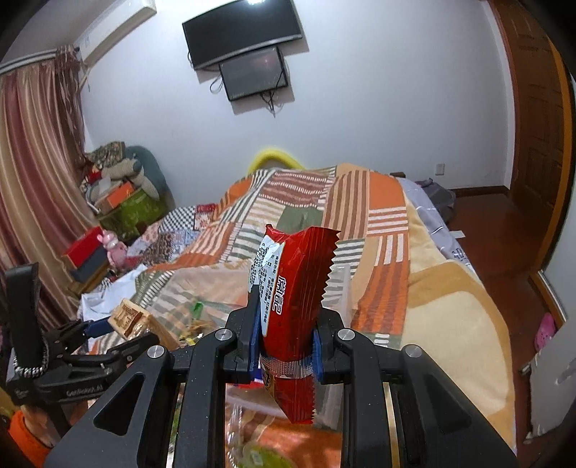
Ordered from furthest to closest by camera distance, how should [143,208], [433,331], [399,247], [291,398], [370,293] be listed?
1. [143,208]
2. [399,247]
3. [370,293]
4. [433,331]
5. [291,398]

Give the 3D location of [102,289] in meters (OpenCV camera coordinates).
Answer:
(-0.783, 0.221, 0.726)

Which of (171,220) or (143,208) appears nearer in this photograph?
(171,220)

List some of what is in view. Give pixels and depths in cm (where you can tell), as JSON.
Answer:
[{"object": "red snack packet", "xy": [295, 288], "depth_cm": 7.7}, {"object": "wooden door", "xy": [536, 107]}, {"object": "pink toy", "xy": [115, 248], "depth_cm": 89.8}]

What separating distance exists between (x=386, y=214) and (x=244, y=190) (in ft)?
1.532

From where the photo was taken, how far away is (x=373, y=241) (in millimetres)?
460

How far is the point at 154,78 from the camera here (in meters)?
1.140

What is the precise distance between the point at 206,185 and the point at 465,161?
2.103 meters

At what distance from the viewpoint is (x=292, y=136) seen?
4.506ft

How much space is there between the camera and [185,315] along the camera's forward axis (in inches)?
12.83

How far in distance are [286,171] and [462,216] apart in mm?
1362

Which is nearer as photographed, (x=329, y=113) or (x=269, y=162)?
(x=329, y=113)

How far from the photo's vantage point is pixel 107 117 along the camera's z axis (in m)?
1.304

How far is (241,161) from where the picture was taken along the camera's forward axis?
59.28 inches

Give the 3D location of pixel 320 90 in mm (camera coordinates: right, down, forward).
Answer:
(247, -938, 1165)

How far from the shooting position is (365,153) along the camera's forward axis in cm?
137.7

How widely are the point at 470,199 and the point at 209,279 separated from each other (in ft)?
6.570

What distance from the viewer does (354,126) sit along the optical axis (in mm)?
1278
